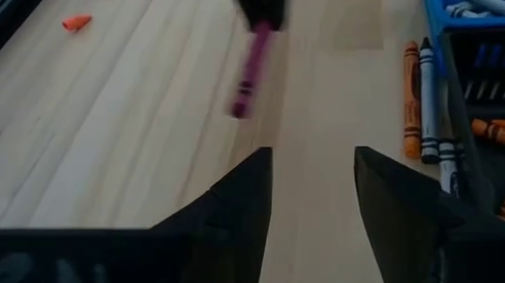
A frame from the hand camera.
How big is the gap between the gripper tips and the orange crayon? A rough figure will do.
11 centimetres
